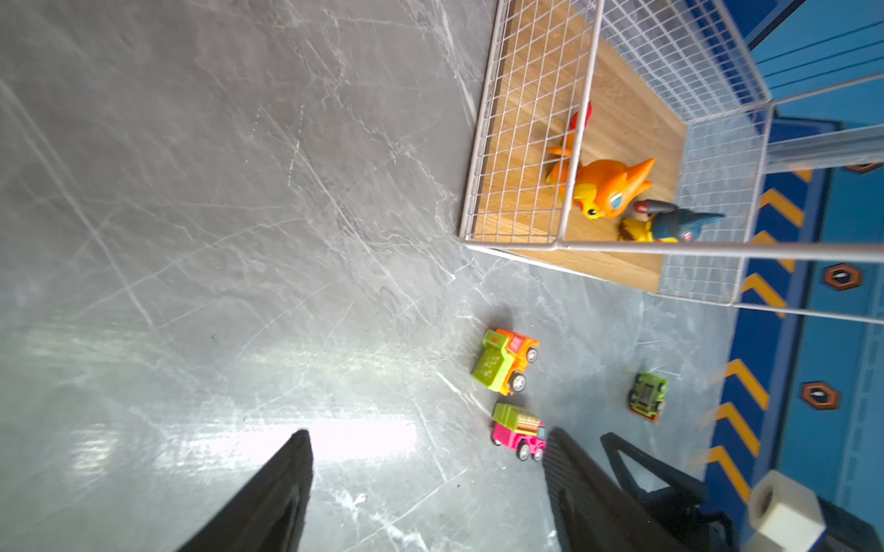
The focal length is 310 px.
Should the hand be moved left or right to match up with the pink car at 520,432? Answer: Right.
Should the hand be moved left or right to match up with the orange-and-green car at 511,349? Answer: Right.
Should the hand be moved left or right to match up with the green car at 652,386? Answer: Right.
